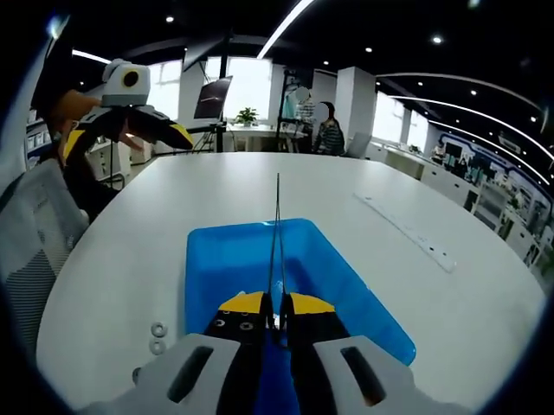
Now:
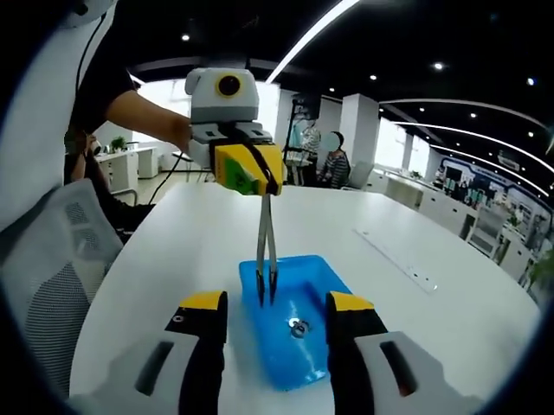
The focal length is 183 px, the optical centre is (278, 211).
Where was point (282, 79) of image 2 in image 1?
[274, 54]
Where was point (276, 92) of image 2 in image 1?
[268, 67]
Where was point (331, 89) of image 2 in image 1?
[326, 62]
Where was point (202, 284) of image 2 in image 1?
[156, 263]
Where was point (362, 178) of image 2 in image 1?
[360, 149]
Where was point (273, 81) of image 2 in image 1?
[265, 56]
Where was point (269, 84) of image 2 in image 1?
[261, 59]
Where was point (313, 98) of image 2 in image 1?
[306, 72]
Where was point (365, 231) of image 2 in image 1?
[368, 196]
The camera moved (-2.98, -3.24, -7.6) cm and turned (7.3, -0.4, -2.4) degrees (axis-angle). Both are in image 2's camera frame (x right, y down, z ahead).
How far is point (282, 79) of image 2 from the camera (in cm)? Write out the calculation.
In image 1: (274, 54)
Lens distortion: too large to triangulate
Depth by eye ≈ 373.5 cm
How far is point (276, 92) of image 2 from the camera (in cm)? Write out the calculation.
In image 1: (268, 67)
Lens distortion: too large to triangulate
Depth by eye ≈ 392.4 cm
